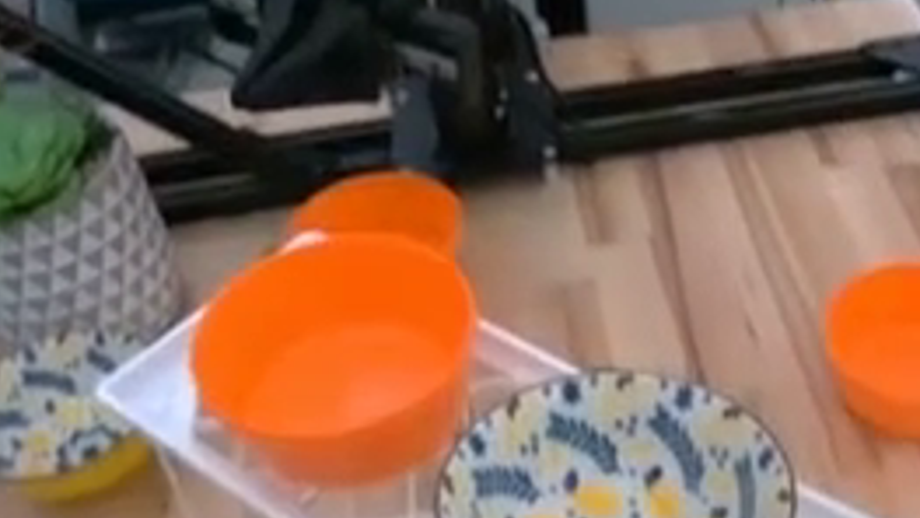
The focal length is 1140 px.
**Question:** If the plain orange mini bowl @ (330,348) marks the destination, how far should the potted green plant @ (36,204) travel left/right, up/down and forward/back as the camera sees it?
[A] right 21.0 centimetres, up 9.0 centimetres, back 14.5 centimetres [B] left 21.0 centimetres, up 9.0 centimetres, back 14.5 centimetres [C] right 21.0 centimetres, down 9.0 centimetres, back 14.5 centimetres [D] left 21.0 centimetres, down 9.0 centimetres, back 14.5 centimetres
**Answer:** C

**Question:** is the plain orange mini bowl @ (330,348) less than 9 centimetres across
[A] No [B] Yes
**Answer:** A

